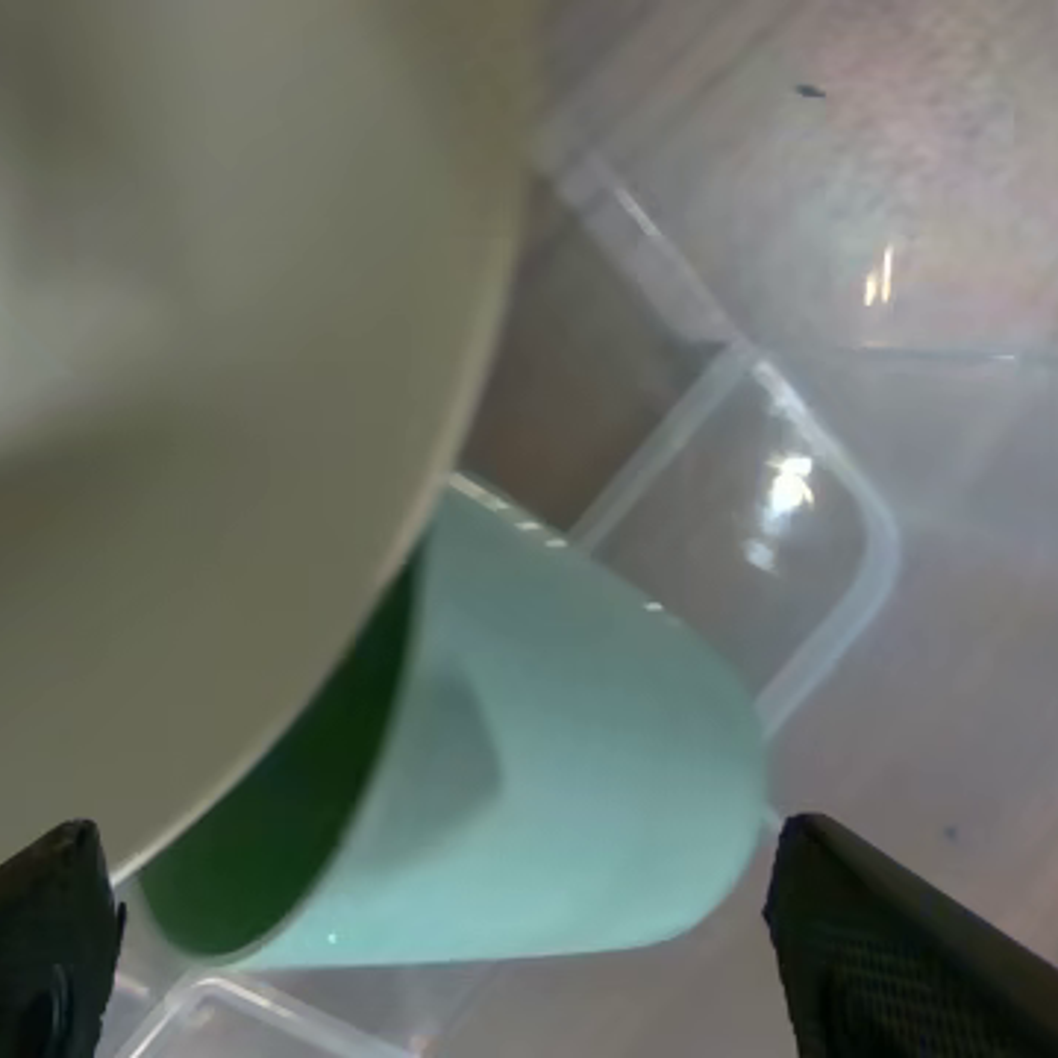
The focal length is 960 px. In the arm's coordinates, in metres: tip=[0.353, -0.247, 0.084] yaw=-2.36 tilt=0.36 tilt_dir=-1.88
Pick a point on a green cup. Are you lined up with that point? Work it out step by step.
Green cup: at (498, 809)
Going straight down, the gripper lands at: (404, 794)
Offset right in the image ~ 0.013 m
Offset up in the image ~ -0.008 m
Image right, in the arm's axes = (cos(yaw), sin(yaw)) = (cos(-2.36), sin(-2.36)) = (-0.710, -0.704)
Image up, in the arm's axes = (-sin(yaw), cos(yaw)) = (0.704, -0.710)
Move = offset right * image right + offset up * image up = 0.013 * (-0.710, -0.704) + (-0.008) * (0.704, -0.710) = (-0.015, -0.003) m
Target = tip + move = (0.353, -0.247) + (-0.015, -0.003) = (0.338, -0.250) m
Length of the move = sqrt((-0.015)**2 + (-0.003)**2) = 0.015 m
Lined up (within 0.02 m)? 0.015 < 0.02, so yes
